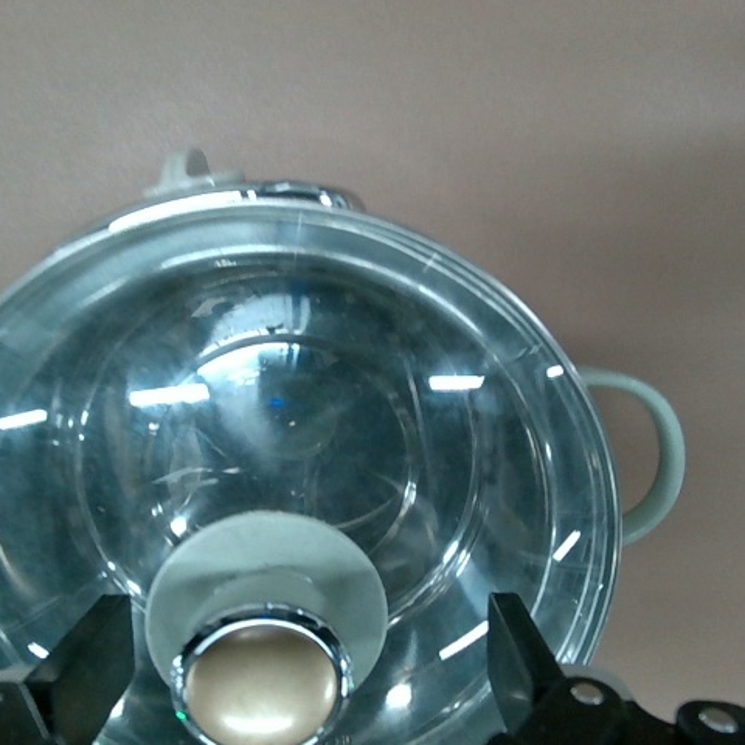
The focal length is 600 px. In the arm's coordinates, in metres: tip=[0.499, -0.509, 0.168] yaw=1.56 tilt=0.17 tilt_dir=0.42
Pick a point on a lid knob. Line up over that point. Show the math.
Lid knob: at (259, 683)
Spot straight below the gripper: (311, 606)
Error right in the image ≈ -0.013 m
Error up in the image ≈ -0.003 m
Image right, in the arm's axes = (cos(yaw), sin(yaw)) = (cos(1.56), sin(1.56)) = (0.011, 1.000)
Image up, in the arm's axes = (-sin(yaw), cos(yaw)) = (-1.000, 0.011)
Move = error right × image right + error up × image up = -0.013 × (0.011, 1.000) + (-0.003) × (-1.000, 0.011) = (0.003, -0.013) m
New position = tip + move = (0.499, -0.509) + (0.003, -0.013) = (0.502, -0.522) m
Length of the move = √(0.003² + (-0.013)²) = 0.013 m
Already lined up (within 0.02 m)? 0.013 < 0.02, so yes
